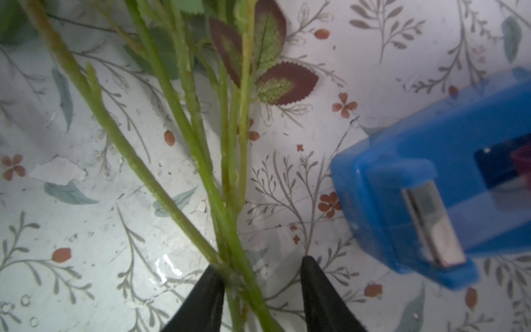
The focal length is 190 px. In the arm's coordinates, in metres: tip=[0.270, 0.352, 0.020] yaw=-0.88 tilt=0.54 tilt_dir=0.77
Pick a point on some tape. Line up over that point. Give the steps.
Tape: pixel (431, 178)
Spot straight below the gripper: (264, 264)
Offset right in the image ~ 0.052 m
Offset up in the image ~ 0.044 m
Image right, in the arm's axes = (cos(yaw), sin(yaw)) = (cos(-0.88), sin(-0.88)) = (0.637, -0.771)
Image up, in the arm's axes = (-sin(yaw), cos(yaw)) = (0.771, 0.637)
Move = offset right * image right + offset up * image up = 0.052 * (0.637, -0.771) + 0.044 * (0.771, 0.637) = (0.067, -0.012) m
New position = tip + move = (0.270, 0.352) + (0.067, -0.012) = (0.337, 0.340) m
Length of the move = sqrt(0.067**2 + (-0.012)**2) = 0.068 m
Lined up before the move (within 0.02 m)? 0.068 >= 0.02, so no
